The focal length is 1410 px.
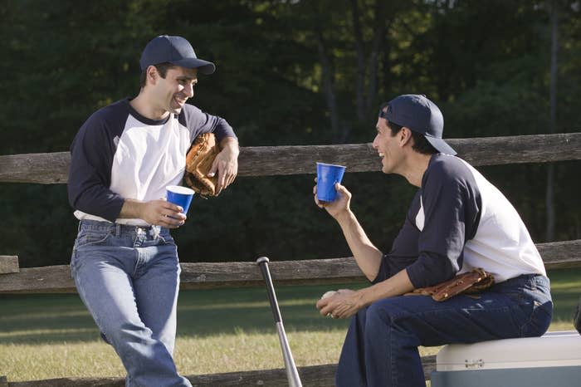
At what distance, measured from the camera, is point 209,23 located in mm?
42191

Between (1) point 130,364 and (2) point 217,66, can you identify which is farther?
(2) point 217,66

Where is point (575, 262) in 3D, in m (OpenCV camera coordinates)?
(1.54, 0.38, 7.64)

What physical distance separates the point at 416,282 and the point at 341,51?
41789 millimetres

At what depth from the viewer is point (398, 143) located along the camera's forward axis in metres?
5.30

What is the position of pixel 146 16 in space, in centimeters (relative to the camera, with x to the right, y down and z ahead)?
(-418, -514, 4092)

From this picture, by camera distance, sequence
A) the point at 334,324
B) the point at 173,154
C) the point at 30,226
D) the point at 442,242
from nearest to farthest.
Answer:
the point at 442,242 → the point at 173,154 → the point at 334,324 → the point at 30,226

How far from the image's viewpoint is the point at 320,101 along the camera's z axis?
43783 millimetres

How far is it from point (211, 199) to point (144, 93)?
1283 inches

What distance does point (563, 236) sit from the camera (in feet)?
138

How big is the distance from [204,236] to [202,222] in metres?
0.37

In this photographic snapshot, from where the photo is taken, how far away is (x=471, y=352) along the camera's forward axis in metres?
4.79

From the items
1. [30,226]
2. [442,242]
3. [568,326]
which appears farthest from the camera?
[30,226]

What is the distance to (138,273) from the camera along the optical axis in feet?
18.3

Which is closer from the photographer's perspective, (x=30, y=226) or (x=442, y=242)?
(x=442, y=242)

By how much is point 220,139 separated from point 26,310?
19936 mm

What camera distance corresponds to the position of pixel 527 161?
776cm

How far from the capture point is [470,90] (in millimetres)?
41808

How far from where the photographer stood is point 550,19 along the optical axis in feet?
138

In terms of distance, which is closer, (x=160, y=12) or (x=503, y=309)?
(x=503, y=309)

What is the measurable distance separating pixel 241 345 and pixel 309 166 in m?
4.38

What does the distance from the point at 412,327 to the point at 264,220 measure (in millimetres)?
35000

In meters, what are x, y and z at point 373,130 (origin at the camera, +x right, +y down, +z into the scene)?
(2.42, -1.84, 41.41)
